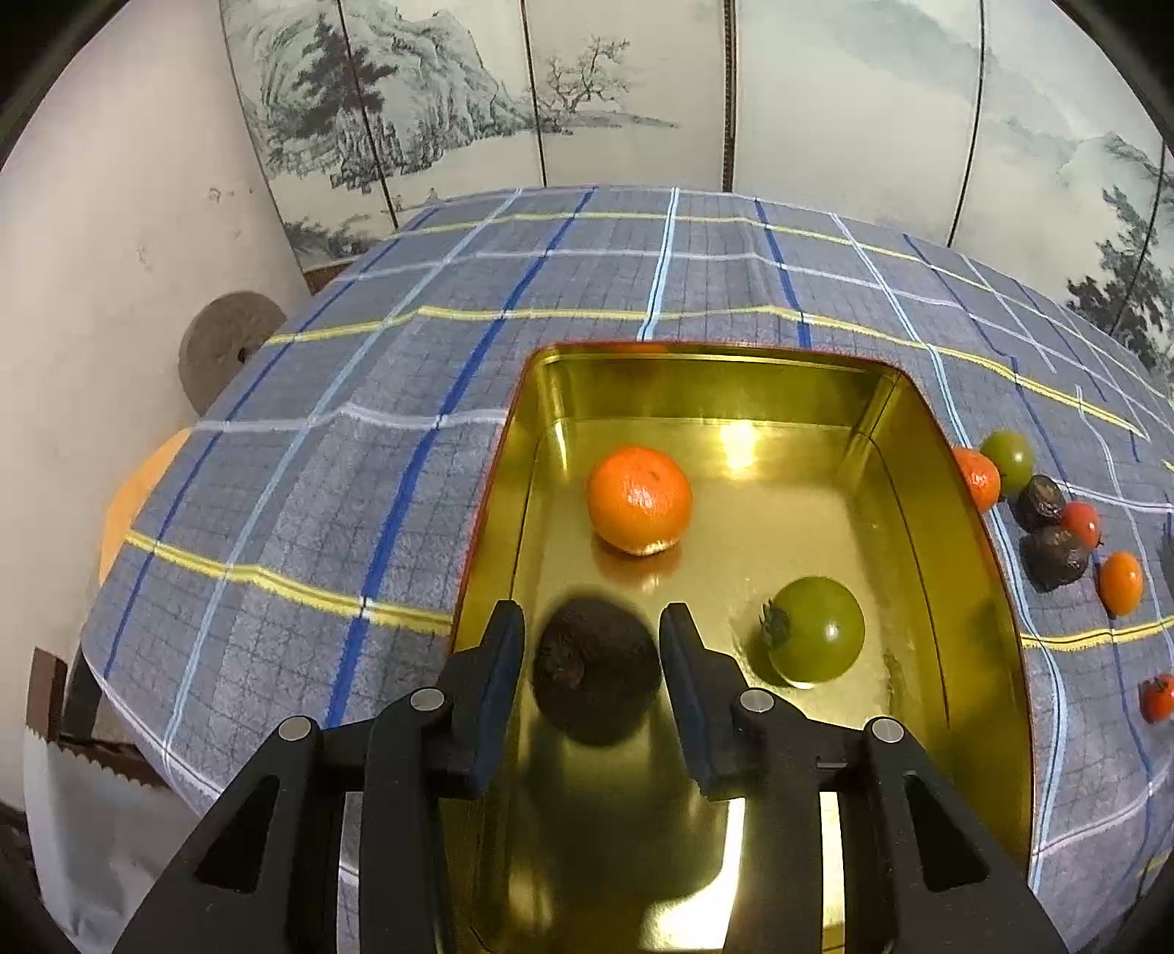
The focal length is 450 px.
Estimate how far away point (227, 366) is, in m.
1.054
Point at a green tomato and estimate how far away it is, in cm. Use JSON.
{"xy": [815, 639], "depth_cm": 12.2}
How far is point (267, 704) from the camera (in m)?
0.144
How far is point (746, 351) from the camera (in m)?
0.180
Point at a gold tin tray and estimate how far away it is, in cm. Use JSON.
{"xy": [954, 588], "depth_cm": 13.0}
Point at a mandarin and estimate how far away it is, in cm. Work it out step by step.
Position in the image: (639, 500)
Edge pixels: (586, 484), (690, 518)
Size in pixels = sqrt((690 - 586)^2 + (518 - 484)^2) = 109 px
Physical size: about 4.0 cm
Distance = focal length * physical size / size in pixels = 450 * 4.0 / 109 = 16.5 cm
